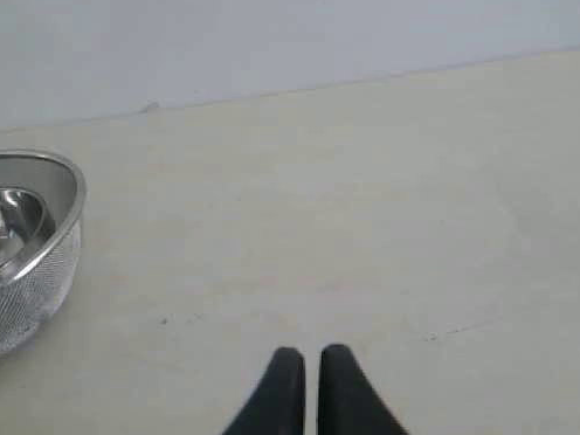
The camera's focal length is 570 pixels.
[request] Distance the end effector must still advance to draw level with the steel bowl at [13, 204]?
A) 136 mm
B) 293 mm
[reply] B) 293 mm
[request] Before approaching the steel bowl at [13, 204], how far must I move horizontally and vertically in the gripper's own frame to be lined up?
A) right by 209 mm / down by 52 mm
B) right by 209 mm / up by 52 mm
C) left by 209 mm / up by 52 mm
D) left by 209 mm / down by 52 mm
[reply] D) left by 209 mm / down by 52 mm
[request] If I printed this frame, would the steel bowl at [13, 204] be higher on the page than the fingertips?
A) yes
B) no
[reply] A) yes
